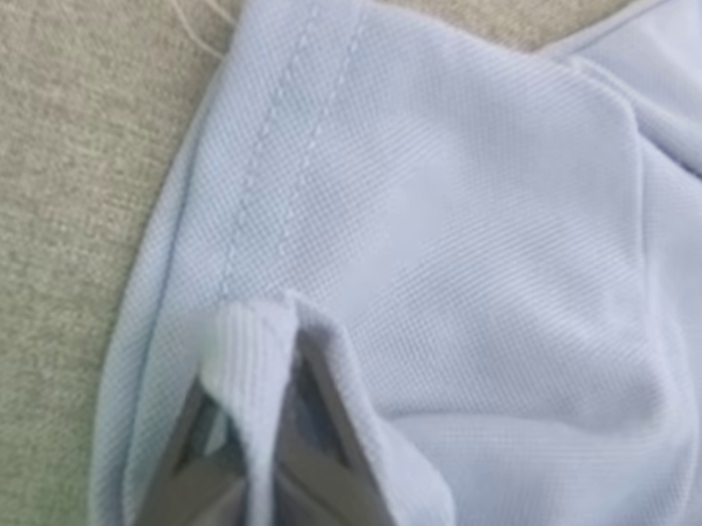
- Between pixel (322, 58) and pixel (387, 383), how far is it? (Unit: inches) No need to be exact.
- 2 in
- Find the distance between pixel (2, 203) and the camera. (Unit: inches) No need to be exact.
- 4 in
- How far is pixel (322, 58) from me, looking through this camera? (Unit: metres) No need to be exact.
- 0.14 m
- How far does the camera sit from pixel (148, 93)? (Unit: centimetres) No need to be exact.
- 12 cm
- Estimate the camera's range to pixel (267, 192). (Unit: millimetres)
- 128 mm
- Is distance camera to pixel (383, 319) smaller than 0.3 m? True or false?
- true
